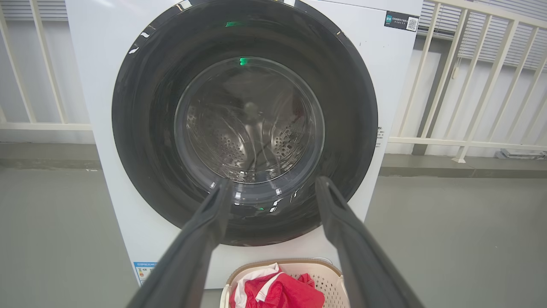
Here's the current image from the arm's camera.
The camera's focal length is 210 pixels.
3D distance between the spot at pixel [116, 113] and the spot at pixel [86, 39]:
134 mm
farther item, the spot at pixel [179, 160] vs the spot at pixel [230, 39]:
the spot at pixel [179, 160]
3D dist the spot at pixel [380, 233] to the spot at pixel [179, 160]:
882 mm
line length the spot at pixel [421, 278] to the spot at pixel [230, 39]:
954 mm
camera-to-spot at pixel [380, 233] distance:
912 mm
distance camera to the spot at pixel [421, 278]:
726 mm
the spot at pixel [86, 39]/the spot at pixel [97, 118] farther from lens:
the spot at pixel [97, 118]
